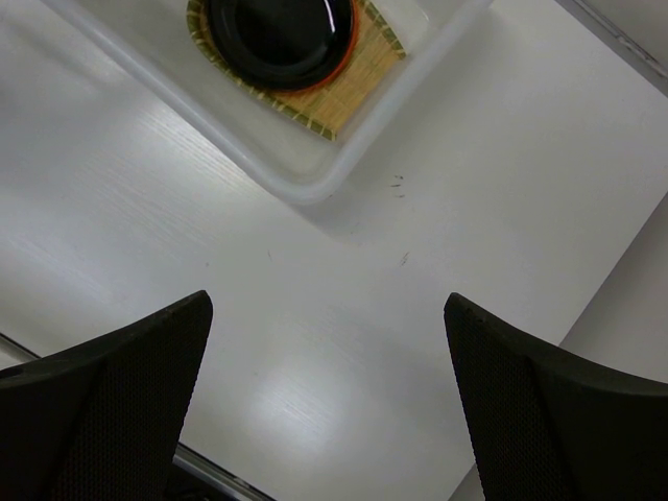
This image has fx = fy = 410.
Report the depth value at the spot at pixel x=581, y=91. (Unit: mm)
Around 510 mm.

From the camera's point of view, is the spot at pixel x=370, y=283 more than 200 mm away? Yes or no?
Yes.

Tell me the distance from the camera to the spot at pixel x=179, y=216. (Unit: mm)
The spot at pixel x=179, y=216 sits about 470 mm away.

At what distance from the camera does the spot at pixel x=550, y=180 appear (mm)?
The spot at pixel x=550, y=180 sits about 512 mm away.

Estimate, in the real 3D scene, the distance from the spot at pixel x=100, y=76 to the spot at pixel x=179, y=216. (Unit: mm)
roughly 176 mm

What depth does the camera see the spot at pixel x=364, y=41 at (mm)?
The depth is 446 mm.

